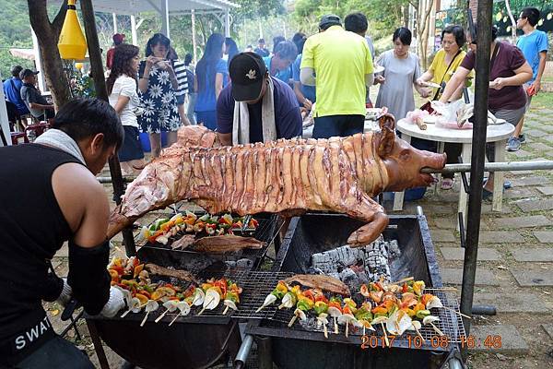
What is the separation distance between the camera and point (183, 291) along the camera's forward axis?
278 cm

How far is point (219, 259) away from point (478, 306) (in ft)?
7.34

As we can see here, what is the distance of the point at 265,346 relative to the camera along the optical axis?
2311mm

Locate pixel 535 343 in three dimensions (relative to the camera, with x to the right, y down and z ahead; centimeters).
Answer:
(199, 122, 327)

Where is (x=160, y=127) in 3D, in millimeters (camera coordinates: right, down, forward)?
(-1990, -975, 7309)

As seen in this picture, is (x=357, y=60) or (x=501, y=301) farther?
(x=357, y=60)

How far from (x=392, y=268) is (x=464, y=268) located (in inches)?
35.1

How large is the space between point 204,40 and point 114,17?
26.3 ft

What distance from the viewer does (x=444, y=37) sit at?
6152 millimetres

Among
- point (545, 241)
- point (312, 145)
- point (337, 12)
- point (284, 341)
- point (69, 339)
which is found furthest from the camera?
point (337, 12)

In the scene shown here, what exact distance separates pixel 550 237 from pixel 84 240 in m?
5.02

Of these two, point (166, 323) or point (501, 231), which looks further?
point (501, 231)

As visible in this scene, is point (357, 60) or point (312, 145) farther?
point (357, 60)

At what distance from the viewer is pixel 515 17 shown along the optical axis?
54.5ft

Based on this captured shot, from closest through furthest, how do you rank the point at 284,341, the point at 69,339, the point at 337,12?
1. the point at 284,341
2. the point at 69,339
3. the point at 337,12

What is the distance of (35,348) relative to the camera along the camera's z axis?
208cm

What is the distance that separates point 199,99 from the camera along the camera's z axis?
8.05 metres

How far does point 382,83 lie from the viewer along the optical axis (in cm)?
649

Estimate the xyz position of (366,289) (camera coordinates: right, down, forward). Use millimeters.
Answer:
(558, 650, 2639)

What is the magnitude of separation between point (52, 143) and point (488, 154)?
5.21 m

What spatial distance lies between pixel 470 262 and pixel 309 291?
1.01 meters

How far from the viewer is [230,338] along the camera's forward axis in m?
2.45

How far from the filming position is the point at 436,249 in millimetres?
4852
